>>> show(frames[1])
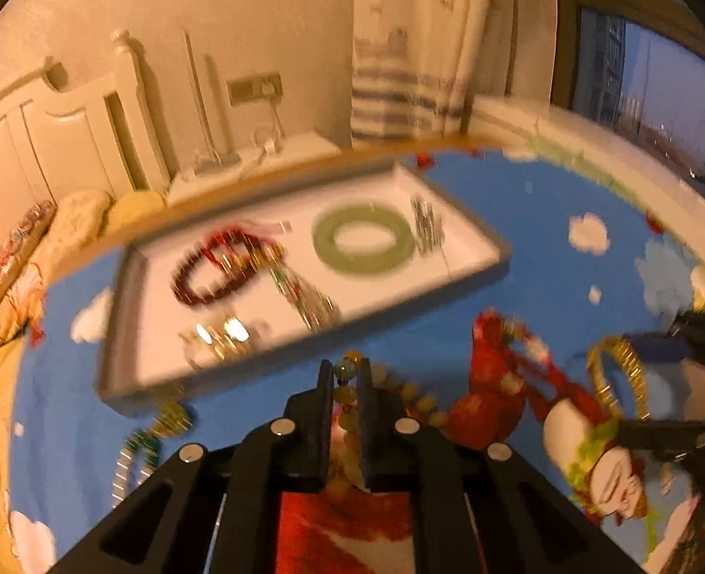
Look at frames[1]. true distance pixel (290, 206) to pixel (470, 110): 52 centimetres
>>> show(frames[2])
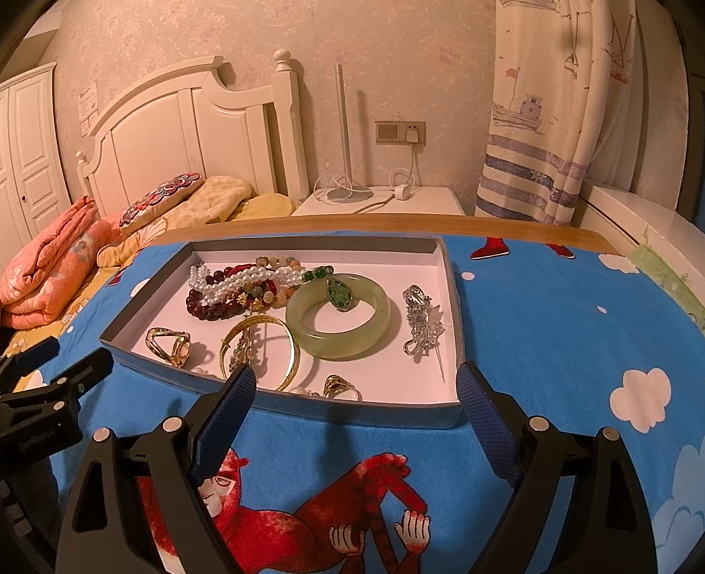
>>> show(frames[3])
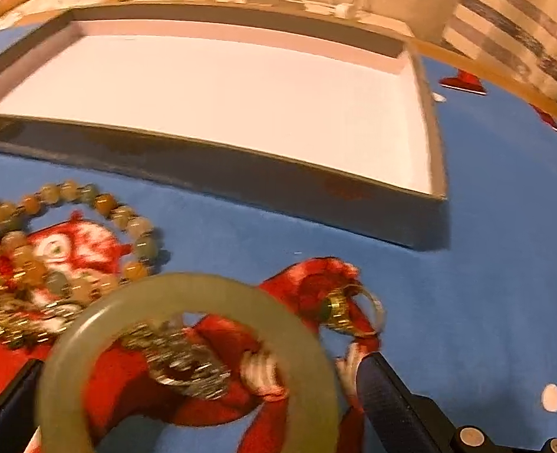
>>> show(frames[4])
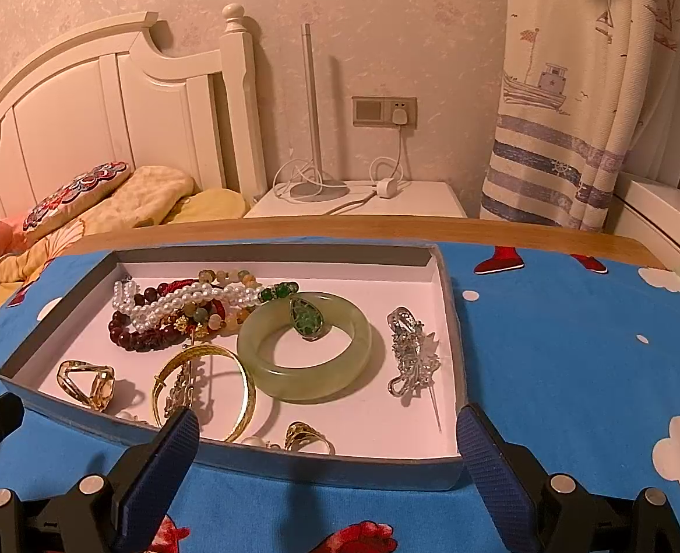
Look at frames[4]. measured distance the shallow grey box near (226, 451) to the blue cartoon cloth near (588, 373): 21 centimetres
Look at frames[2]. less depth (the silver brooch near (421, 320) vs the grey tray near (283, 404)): the grey tray
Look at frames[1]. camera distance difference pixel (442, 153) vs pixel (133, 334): 21 centimetres
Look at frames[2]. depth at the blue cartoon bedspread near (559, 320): 19 centimetres
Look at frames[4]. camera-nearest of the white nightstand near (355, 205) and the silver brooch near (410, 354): the silver brooch
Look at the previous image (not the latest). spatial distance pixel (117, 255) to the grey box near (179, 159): 5 centimetres
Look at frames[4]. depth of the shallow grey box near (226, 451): 13 centimetres
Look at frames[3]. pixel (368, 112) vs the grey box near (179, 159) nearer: the grey box near (179, 159)
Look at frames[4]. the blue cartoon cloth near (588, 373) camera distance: 18 centimetres
